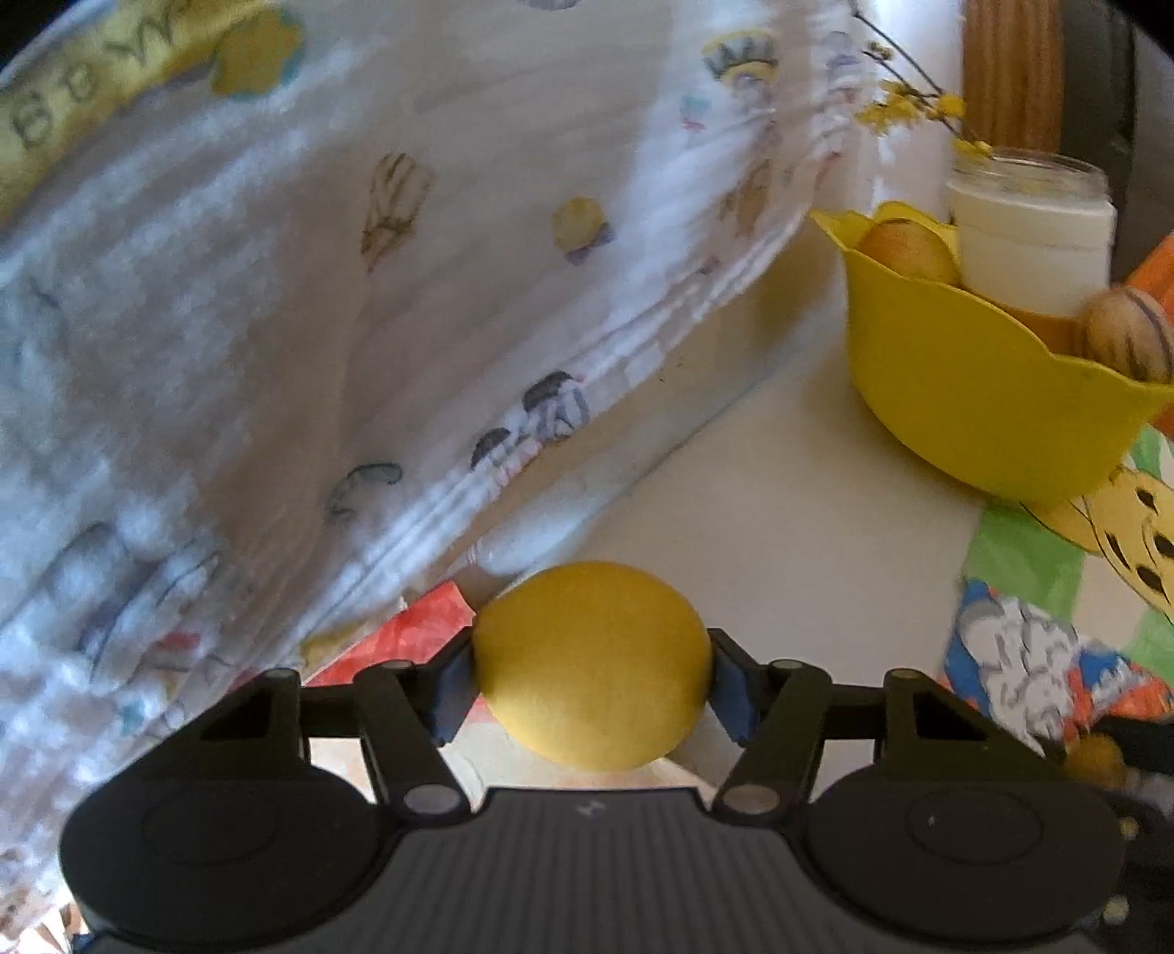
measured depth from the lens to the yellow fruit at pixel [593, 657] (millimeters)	117
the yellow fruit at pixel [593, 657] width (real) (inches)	2.2
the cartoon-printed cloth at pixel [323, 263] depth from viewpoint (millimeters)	66
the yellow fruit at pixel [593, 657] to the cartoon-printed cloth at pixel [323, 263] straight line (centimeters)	9.3
